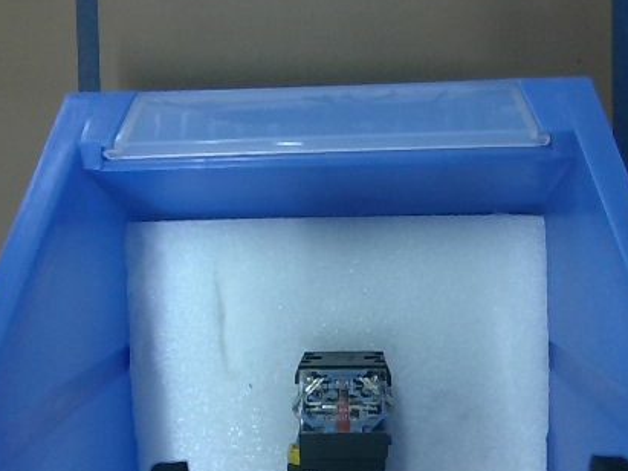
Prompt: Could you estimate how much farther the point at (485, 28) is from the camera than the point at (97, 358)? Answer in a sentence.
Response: Depth difference is 1.7 inches.

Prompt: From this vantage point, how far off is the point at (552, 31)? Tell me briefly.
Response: Depth: 12.2 inches.

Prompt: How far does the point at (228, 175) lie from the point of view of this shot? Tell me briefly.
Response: 10.2 inches from the camera.

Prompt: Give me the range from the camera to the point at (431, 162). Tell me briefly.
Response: Estimated at 9.9 inches.

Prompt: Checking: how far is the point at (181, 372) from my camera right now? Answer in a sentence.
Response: The camera is 11.6 inches from the point at (181, 372).

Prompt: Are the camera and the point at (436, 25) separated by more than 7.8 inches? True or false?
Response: true

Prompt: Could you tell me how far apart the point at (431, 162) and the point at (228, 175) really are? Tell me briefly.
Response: About 2.9 inches apart.

